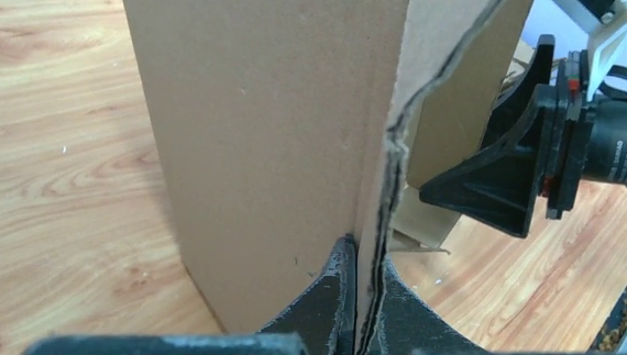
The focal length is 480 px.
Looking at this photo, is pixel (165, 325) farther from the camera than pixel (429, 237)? No.
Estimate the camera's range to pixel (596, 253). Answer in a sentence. It's roughly 512 mm from the lens.
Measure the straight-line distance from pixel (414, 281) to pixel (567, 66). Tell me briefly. Roughly 223 mm in a straight line.
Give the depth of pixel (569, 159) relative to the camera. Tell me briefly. About 255 mm.
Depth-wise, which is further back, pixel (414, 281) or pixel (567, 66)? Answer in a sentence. Pixel (414, 281) is more distant.
